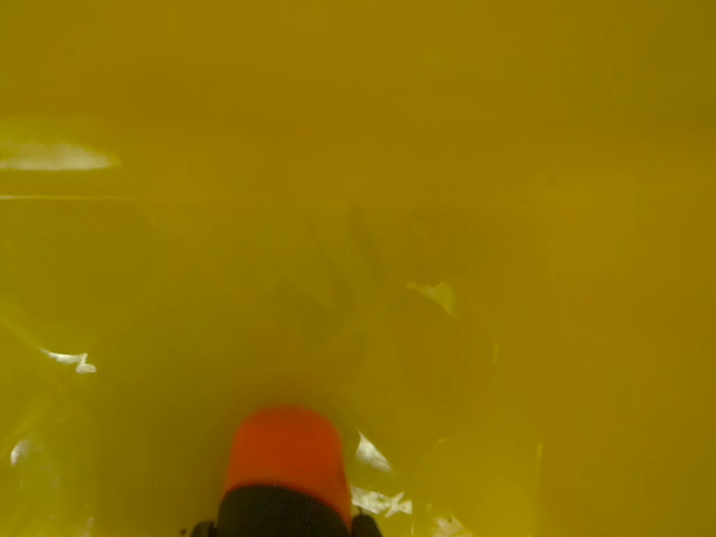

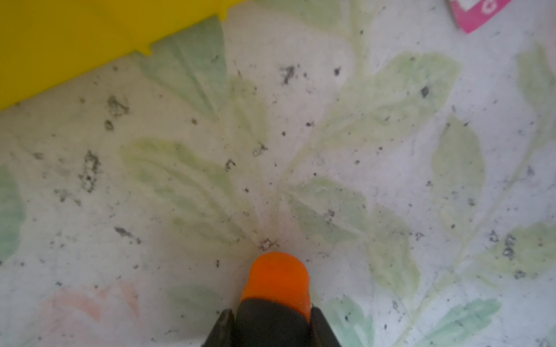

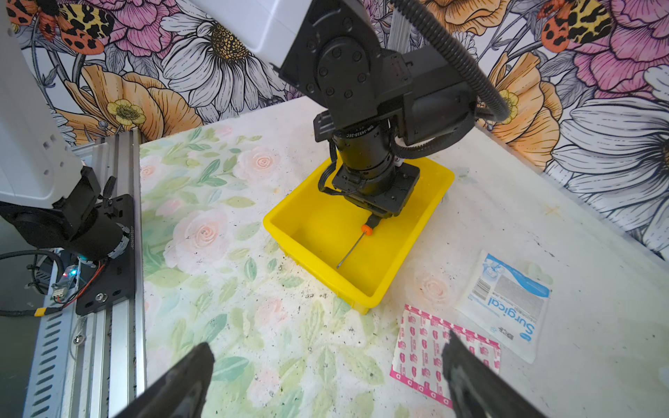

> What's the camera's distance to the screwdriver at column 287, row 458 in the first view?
Approx. 8.2 cm
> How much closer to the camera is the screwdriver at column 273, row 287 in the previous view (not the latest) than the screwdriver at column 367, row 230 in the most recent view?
28.9 cm
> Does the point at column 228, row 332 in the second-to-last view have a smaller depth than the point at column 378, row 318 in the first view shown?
Yes
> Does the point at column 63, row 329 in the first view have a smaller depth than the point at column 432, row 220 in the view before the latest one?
Yes
